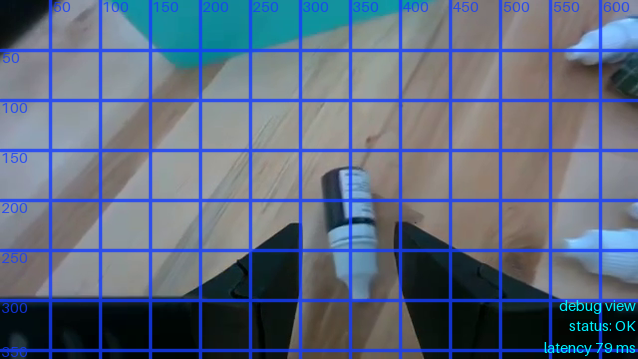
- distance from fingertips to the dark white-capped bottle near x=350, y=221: 0.3 inches
